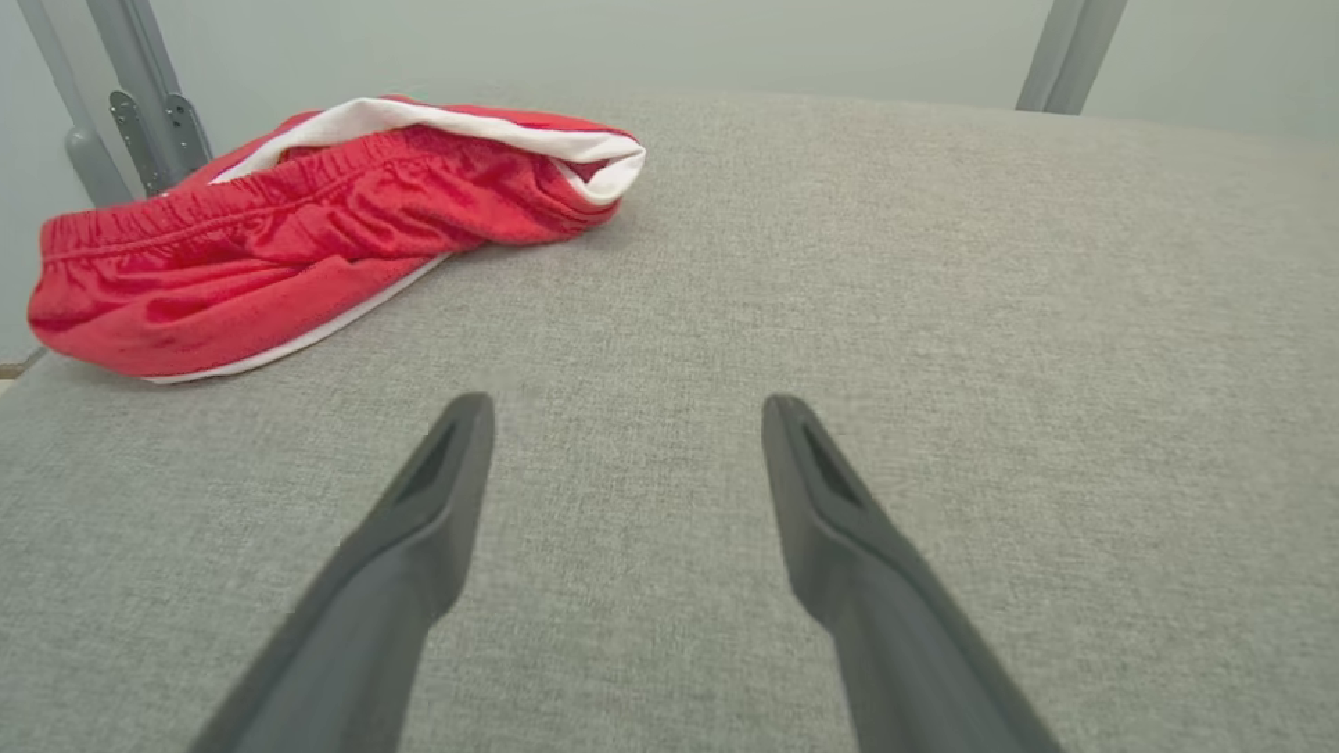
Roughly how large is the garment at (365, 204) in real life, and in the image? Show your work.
Physical span ≈ 21.4 cm
Endpoints: (41, 339), (572, 119)
Span in the image = √((572 - 41)² + (339 - 119)²) = 575 px
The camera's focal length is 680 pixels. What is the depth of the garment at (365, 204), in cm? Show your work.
Depth = focal length · physical span / span in the image = 680 · 21.4 / 575 = 25.3 cm
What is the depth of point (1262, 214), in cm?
30.1
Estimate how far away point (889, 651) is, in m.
0.067
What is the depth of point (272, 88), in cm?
80.1
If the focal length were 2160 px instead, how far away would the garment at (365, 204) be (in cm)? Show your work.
Depth = focal length · physical span / span in the image = 2160 · 21.4 / 575 = 80.4 cm
